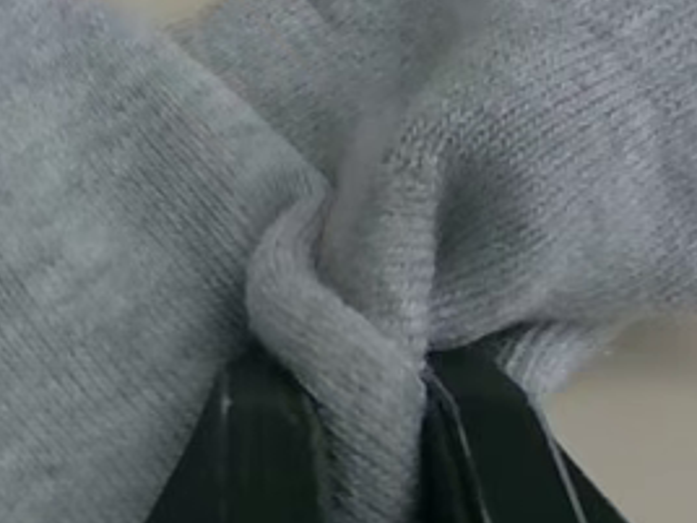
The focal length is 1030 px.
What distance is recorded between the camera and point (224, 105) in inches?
3.94

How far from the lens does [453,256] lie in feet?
0.28

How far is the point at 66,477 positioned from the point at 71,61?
0.04 meters

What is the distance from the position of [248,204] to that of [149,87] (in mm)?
16

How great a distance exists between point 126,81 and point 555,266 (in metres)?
0.04

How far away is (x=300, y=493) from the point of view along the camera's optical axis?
6.7 cm

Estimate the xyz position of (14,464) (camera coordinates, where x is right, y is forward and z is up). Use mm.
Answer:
(-27, 81, -17)

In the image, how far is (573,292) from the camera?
90 mm

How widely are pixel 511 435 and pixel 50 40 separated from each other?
6.0cm

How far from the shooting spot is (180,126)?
0.10 metres

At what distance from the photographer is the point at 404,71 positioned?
10.3 cm

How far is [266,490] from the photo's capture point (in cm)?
6.6

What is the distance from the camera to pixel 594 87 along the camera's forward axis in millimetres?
91

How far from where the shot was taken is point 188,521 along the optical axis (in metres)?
0.07

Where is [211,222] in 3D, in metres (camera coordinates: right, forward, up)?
(-0.013, 0.095, 0.004)

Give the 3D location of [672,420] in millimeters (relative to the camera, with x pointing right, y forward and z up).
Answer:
(32, 105, -16)

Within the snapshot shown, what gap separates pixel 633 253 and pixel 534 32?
0.02 m

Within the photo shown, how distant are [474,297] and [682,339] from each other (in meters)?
0.03
